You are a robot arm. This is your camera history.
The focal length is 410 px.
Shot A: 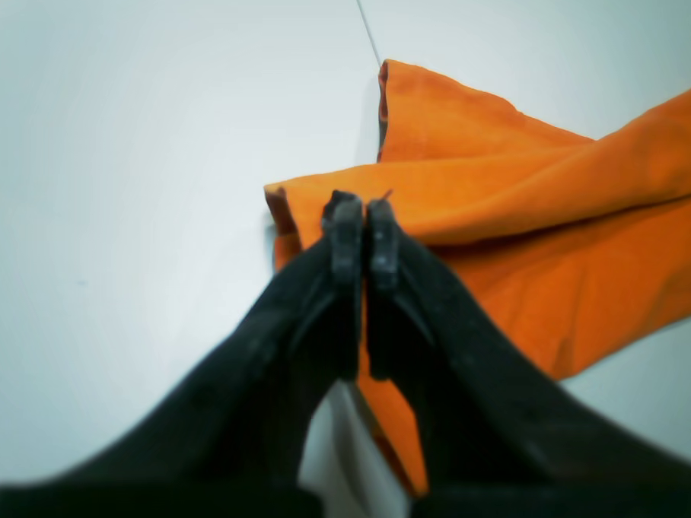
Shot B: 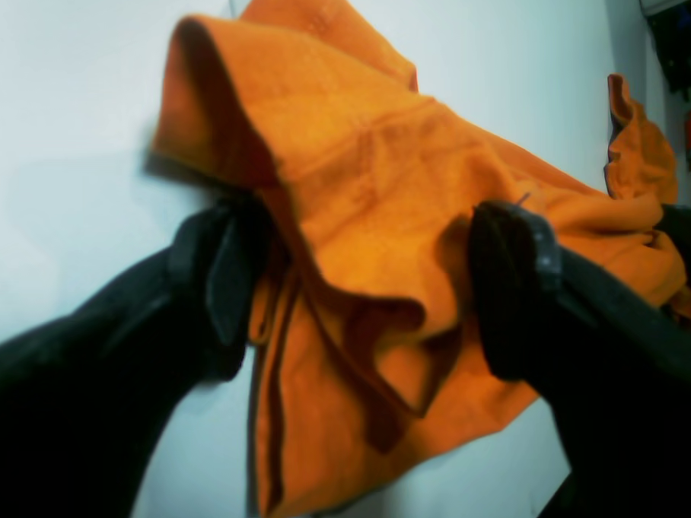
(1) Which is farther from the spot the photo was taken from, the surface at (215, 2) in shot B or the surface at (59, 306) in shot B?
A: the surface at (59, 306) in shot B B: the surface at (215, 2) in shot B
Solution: B
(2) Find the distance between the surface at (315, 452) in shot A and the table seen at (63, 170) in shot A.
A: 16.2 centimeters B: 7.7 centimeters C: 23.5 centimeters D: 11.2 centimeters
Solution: A
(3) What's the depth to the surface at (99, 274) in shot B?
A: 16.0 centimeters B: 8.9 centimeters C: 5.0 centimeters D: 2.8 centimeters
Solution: B
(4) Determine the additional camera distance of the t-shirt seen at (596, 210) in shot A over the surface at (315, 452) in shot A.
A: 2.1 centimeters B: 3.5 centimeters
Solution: B
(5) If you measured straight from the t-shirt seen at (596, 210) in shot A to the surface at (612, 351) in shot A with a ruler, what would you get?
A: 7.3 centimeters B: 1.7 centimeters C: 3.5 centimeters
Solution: A
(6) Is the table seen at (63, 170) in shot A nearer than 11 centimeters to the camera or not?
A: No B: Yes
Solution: A
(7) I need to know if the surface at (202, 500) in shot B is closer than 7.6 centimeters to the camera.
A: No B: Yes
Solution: A
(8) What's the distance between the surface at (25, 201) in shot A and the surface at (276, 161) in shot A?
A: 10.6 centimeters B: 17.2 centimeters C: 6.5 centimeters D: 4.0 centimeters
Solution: A
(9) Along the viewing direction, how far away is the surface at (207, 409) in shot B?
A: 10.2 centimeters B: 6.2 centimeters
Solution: A
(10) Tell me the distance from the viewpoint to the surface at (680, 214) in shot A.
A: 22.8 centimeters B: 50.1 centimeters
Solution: A
